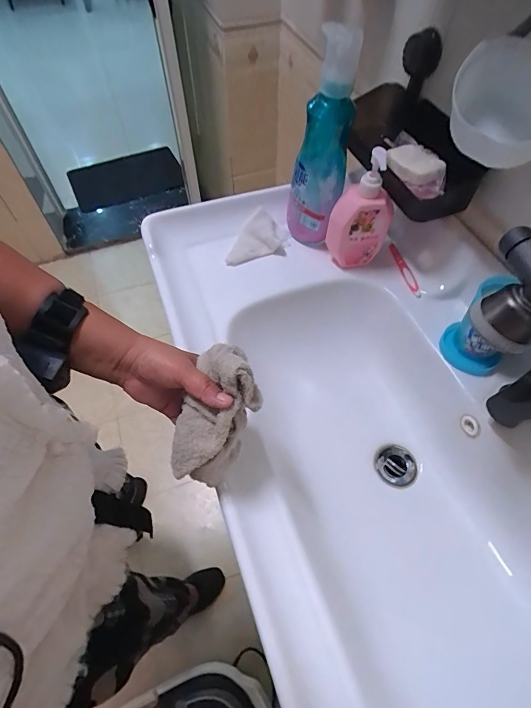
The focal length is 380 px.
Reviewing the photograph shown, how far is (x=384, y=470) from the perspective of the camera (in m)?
0.58

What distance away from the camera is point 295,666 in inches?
13.85

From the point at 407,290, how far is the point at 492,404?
23.4 cm

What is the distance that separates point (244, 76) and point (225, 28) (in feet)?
0.36

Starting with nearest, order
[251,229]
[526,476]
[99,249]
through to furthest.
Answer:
[526,476]
[251,229]
[99,249]

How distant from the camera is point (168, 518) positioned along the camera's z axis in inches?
46.13

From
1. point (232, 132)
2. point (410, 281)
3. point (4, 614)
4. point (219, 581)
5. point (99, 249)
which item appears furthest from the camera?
point (99, 249)

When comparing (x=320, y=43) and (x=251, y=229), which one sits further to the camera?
(x=320, y=43)

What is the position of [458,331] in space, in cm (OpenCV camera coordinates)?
(27.7, -3.2, 54.7)

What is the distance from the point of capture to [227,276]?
63.3 cm

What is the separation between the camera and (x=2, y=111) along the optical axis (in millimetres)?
1433

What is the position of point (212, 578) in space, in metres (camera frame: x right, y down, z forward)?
(-0.153, 0.643, 1.088)

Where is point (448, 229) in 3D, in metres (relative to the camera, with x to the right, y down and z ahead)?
(0.285, -0.194, 0.594)

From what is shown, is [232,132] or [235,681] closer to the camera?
[235,681]

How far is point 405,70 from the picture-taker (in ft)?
1.96

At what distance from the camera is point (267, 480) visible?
45.0 cm

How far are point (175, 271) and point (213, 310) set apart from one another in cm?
9.8

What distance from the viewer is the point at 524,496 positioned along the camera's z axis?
18.79 inches

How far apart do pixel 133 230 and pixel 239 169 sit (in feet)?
2.58

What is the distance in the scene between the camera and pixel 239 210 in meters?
0.69

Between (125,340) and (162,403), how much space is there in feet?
0.26

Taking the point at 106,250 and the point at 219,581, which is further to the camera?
the point at 106,250

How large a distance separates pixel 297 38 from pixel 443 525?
1.09m
